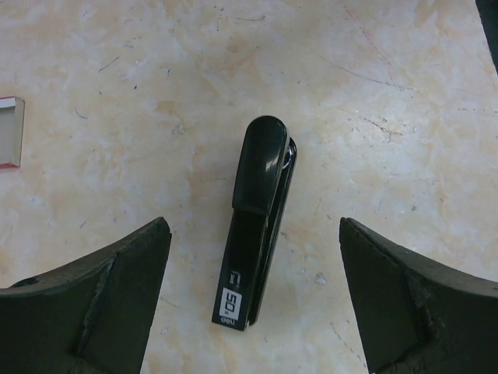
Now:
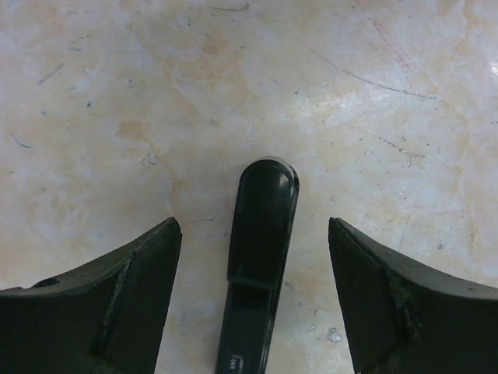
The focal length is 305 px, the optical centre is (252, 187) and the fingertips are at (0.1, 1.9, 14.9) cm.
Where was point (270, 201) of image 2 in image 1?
[268, 144]
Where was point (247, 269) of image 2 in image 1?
[247, 198]
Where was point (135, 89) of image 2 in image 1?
[171, 76]
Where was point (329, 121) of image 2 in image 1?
[324, 105]
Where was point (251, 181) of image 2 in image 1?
[254, 129]
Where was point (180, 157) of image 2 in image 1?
[203, 128]
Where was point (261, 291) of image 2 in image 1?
[257, 217]
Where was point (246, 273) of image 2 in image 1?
[246, 200]
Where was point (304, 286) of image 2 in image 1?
[297, 235]
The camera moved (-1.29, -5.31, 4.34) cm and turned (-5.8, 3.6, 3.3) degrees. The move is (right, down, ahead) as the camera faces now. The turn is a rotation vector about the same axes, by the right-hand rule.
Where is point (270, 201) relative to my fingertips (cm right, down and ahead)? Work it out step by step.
Same point in image 1: (268, 144)
Lens distortion: small
Without the rotation = (268, 144) rotated by (5.8, -3.6, -3.3) degrees = (245, 112)
Parallax in y = 112 - 201 = -89 px
Pixels from centre = 112 - 187 = -75 px
Depth = (focal length · move down - pixels from centre · move ahead) / parallax = (305 · (-5.31) - (-75) · 4.34) / (-89) = (-1619.55 - (-325.5)) / (-89) = -1294.05 / (-89) = 14.5 cm
Right of the camera = (x - centre x) · depth / focal length = (270 - 252) · 14.5 / 305 = 0.9 cm
Down from the camera = (y - centre y) · depth / focal length = (201 - 187) · 14.5 / 305 = 0.7 cm
Offset = (right, down, depth) - fingertips = (0.9, 0.7, 14.5) - (0.1, 1.9, 14.9) = (0.8, -1.2, -0.4) cm
Would the fingertips close on that exact spot? maybe
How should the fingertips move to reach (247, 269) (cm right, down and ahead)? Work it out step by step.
Same point in image 1: (247, 198)
Lens distortion: small
Without the rotation = (247, 198) rotated by (5.8, -3.6, -3.3) degrees = (228, 168)
Parallax in y = 168 - 269 = -101 px
Pixels from centre = 168 - 187 = -19 px
Depth = (focal length · move down - pixels from centre · move ahead) / parallax = (305 · (-5.31) - (-19) · 4.34) / (-101) = (-1619.55 - (-82.46)) / (-101) = -1537.09 / (-101) = 15.2 cm
Right of the camera = (x - centre x) · depth / focal length = (247 - 252) · 15.2 / 305 = -0.2 cm
Down from the camera = (y - centre y) · depth / focal length = (269 - 187) · 15.2 / 305 = 4.1 cm
Offset = (right, down, depth) - fingertips = (-0.2, 4.1, 15.2) - (0.1, 1.9, 14.9) = (-0.3, 2.2, 0.3) cm
Would the fingertips close on that exact spot? maybe
